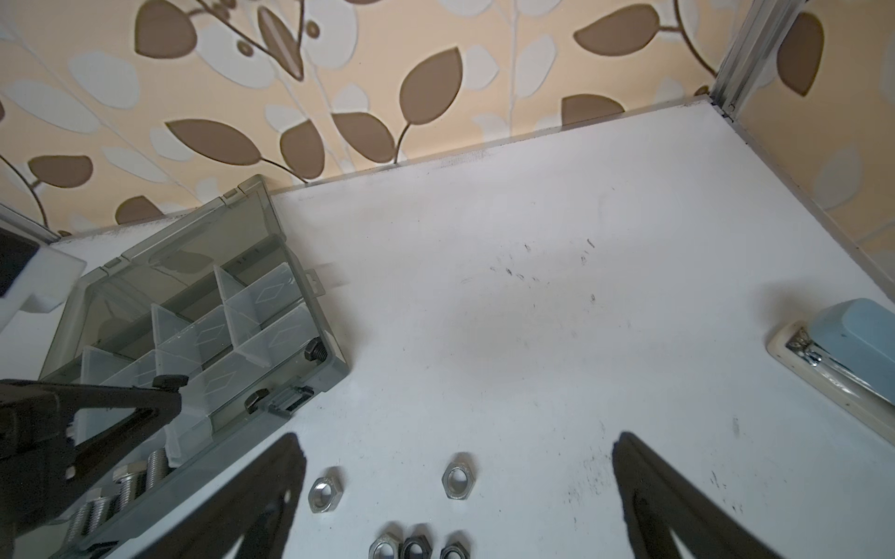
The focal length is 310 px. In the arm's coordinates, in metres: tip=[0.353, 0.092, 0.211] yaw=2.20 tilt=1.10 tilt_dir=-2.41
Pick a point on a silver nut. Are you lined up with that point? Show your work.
Silver nut: pixel (324, 494)
Where the gripper would land if lowered vertically: (503, 492)
Error right in the image ≈ -0.159 m
Error up in the image ≈ -0.002 m
Image right, in the arm's axes = (cos(yaw), sin(yaw)) = (cos(2.20), sin(2.20)) = (-0.589, 0.808)
Image up, in the arm's axes = (-sin(yaw), cos(yaw)) = (-0.808, -0.589)
Move = error right × image right + error up × image up = -0.159 × (-0.589, 0.808) + (-0.002) × (-0.808, -0.589) = (0.095, -0.127) m
Target = tip + move = (0.353, 0.092) + (0.095, -0.127) = (0.448, -0.035) m
Distance to move = √(0.095² + (-0.127)²) = 0.159 m
Lined up (within 0.02 m)? 0.159 ≥ 0.02, so no
